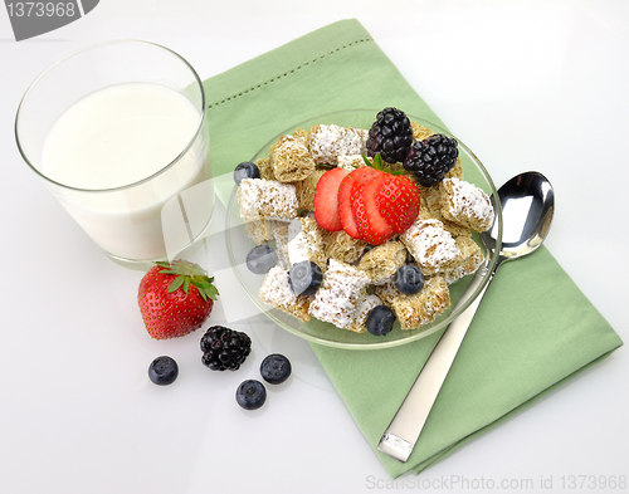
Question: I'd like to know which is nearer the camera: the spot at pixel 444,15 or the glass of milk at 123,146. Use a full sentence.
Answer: Checking the spot at pixel 444,15 against the glass of milk at 123,146, the one with less depth is the glass of milk at 123,146.

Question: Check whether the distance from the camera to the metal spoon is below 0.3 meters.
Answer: nope

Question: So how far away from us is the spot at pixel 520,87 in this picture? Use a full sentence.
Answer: By my estimate, the spot at pixel 520,87 is 0.543 meters from the camera.

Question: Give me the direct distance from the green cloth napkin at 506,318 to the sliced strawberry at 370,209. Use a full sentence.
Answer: The sliced strawberry at 370,209 lies at a distance from the green cloth napkin at 506,318 of about 0.092 meters.

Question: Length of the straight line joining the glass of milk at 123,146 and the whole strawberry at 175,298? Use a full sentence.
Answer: The distance from the glass of milk at 123,146 to the whole strawberry at 175,298 is 0.078 meters.

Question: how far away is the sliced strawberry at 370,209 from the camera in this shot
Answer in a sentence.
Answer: The camera's distance to the sliced strawberry at 370,209 comes out to 0.426 meters.

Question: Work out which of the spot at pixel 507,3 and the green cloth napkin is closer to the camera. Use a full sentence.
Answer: Looking at the spot at pixel 507,3 and the green cloth napkin, the camera sits closer to the green cloth napkin.

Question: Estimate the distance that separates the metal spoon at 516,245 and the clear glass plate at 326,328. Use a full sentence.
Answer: Between the metal spoon at 516,245 and the clear glass plate at 326,328, the distance is 0.112 meters.

